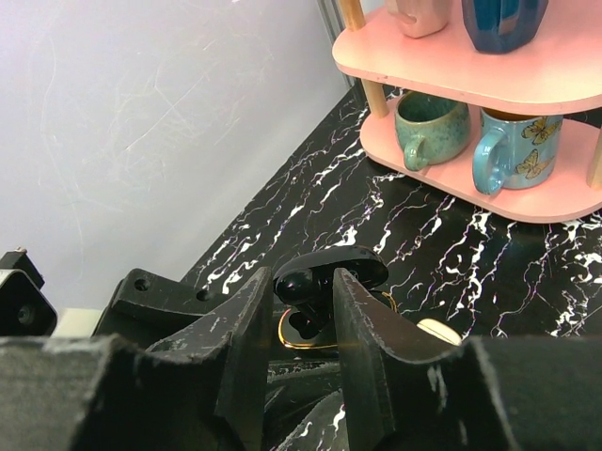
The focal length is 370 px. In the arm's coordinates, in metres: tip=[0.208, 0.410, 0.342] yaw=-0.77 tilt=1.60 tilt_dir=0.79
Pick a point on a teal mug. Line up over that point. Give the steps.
Teal mug: at (431, 122)
Where the gripper would land: (307, 287)
Gap right in the image ≈ 0.097 m
Gap up in the image ≈ 0.345 m
Image right, in the arm's axes = (cos(yaw), sin(yaw)) = (cos(-0.77), sin(-0.77)) = (0.718, -0.696)
Image up, in the arm's axes = (-sin(yaw), cos(yaw)) = (0.696, 0.718)
Move = gap right * image right + gap up * image up = 0.097 * (0.718, -0.696) + 0.345 * (0.696, 0.718) = (0.310, 0.180) m
New position = tip + move = (0.208, 0.410) + (0.310, 0.180) = (0.518, 0.590) m
Length of the move = sqrt(0.310^2 + 0.180^2) = 0.358 m
Lined up already (within 0.02 m)? 0.358 >= 0.02, so no
